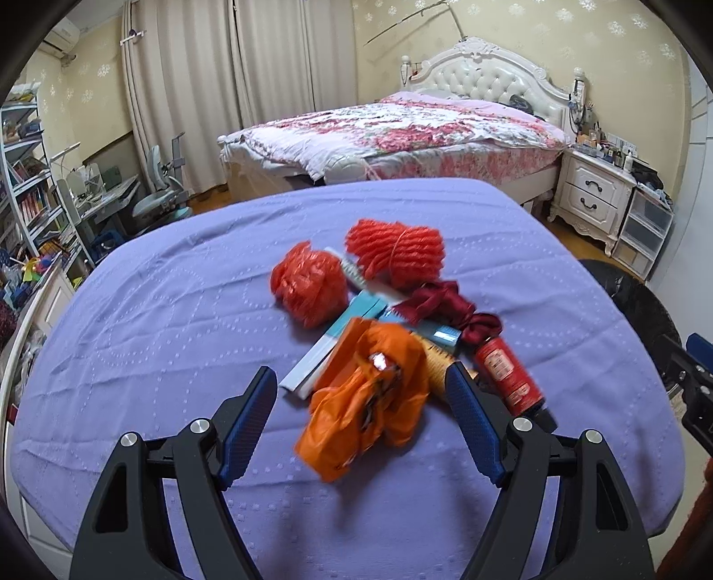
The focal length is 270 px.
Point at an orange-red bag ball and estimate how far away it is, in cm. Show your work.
Pixel: (310, 286)
Edges: (284, 309), (339, 258)
Apparent size = √((339 - 284)² + (309 - 258)²) = 75 px
Physical size ≈ 5.3 cm
Depth = focal length × physical size / apparent size = 270 × 5.3 / 75 = 19.1 cm
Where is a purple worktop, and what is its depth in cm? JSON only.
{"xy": [156, 335], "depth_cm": 20.4}
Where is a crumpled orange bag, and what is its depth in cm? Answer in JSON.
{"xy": [370, 402], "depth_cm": 11.4}
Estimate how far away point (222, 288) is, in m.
0.24
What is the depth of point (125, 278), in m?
0.28
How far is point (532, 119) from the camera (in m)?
1.18
